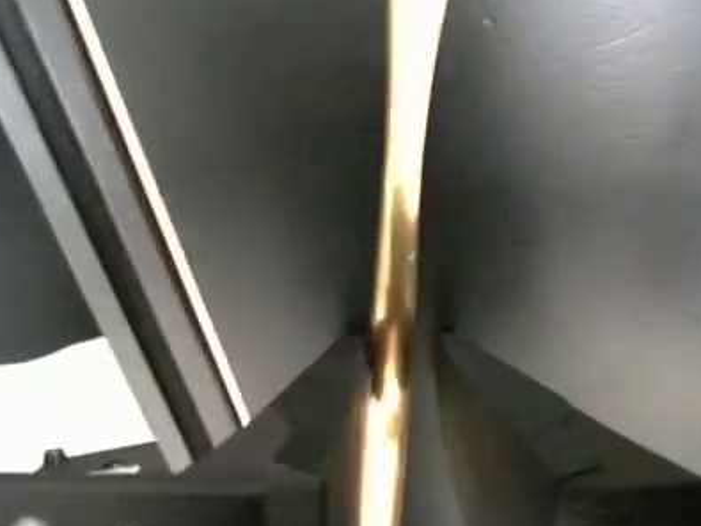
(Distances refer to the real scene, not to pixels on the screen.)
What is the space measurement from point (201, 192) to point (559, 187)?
62 mm

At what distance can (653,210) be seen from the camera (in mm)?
100

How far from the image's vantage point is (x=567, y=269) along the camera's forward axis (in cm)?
10.4

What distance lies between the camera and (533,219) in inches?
3.96

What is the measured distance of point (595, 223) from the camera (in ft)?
0.33

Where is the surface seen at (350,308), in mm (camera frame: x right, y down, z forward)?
(0, 8, 106)

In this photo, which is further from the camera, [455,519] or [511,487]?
[455,519]

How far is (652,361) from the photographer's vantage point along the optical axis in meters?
0.11

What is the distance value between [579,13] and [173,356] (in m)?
0.10

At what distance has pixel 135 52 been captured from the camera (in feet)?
0.30

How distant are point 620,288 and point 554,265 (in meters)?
0.01

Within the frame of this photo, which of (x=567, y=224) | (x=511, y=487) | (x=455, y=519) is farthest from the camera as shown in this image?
(x=455, y=519)

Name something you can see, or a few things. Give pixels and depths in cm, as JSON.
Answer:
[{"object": "slim gold utensil", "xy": [398, 150], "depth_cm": 9.3}]

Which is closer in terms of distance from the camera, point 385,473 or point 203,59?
point 203,59

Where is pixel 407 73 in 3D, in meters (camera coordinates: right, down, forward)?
(0.009, -0.029, 0.089)

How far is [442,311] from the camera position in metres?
0.10

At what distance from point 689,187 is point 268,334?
7.9 cm

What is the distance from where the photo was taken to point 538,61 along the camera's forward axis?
0.297ft
